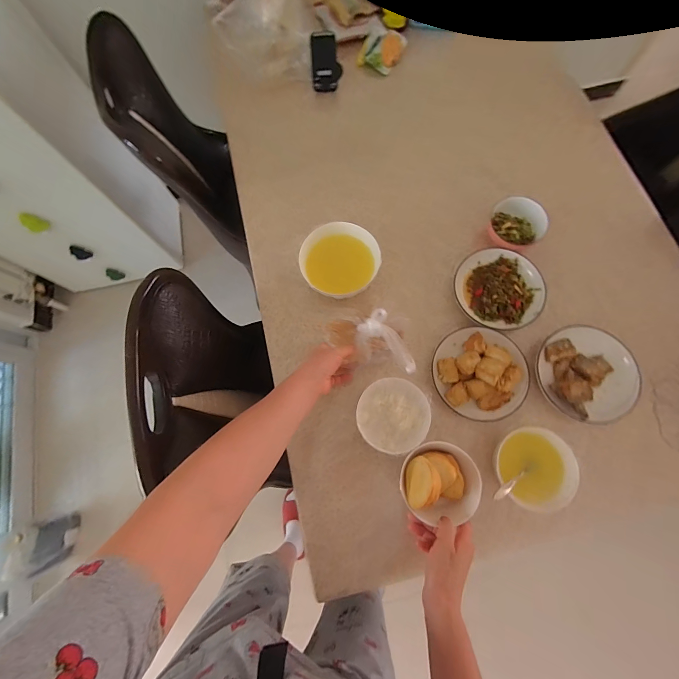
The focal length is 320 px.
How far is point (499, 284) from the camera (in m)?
0.632
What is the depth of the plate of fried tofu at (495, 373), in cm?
59.1
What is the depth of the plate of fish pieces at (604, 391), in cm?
59.3
